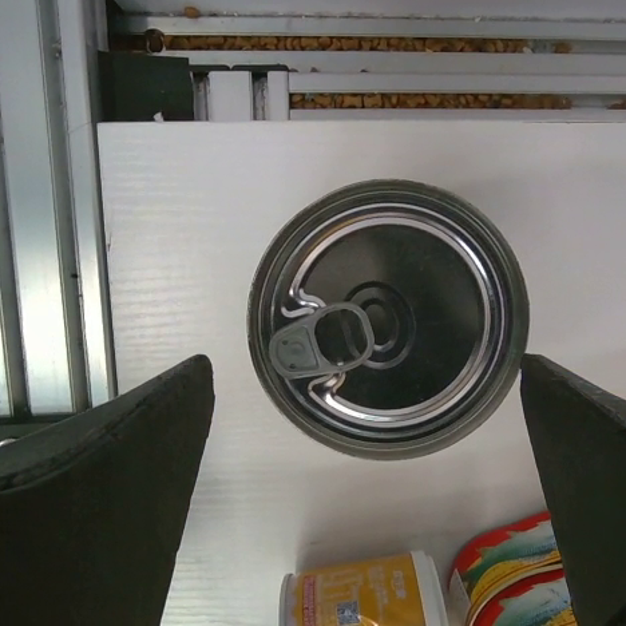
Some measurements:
> Is the gripper pointing at the metal can at [388, 312] tightly enough, meaning within 2 centimeters?
yes
> How far away from the fingertips is the small can at [391, 591]? I need it in centimeters.
I'd put it at 14.4 centimeters.
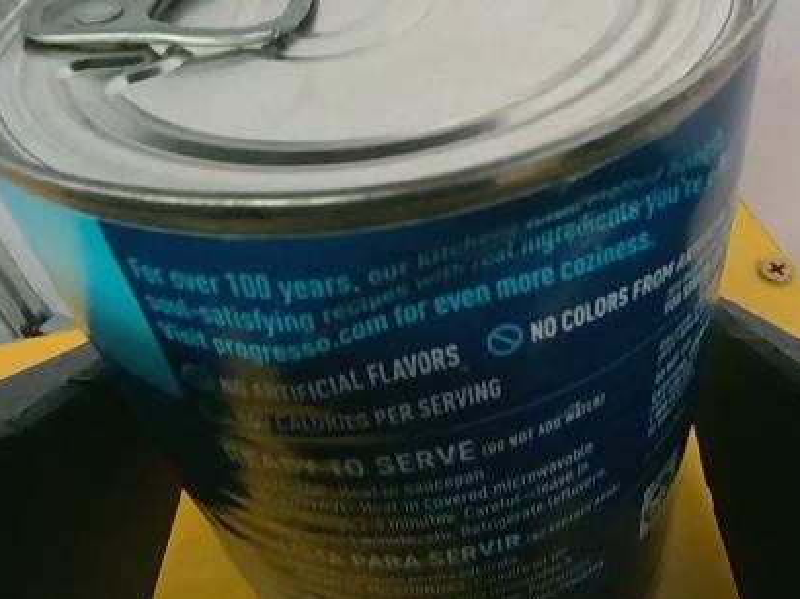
> How far away from the fingertips is the pale-lidded small can at [360, 125]? I need it in centimeters.
I'd put it at 9.3 centimeters.
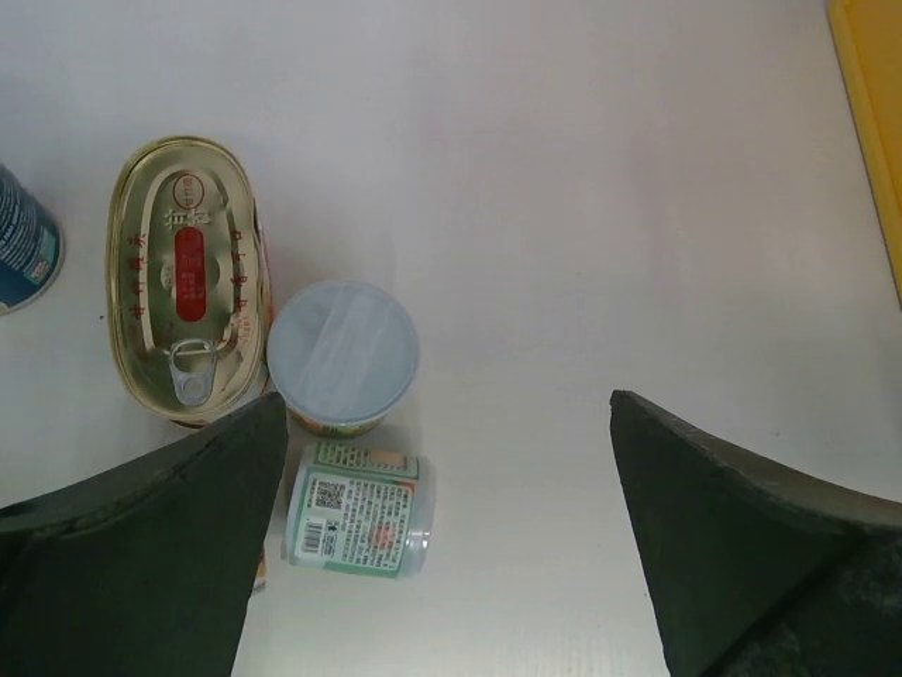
> How far away from the fingertips is the oval tin at [189, 316]? I need it in centimeters.
I'd put it at 17.3 centimeters.
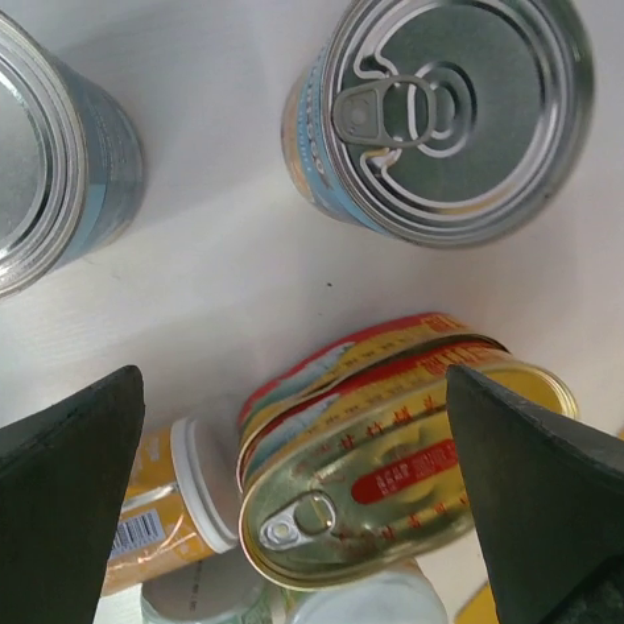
> How far away from the fingertips is the small can at [363, 495]? I need it in centimeters.
I'd put it at 9.0 centimeters.
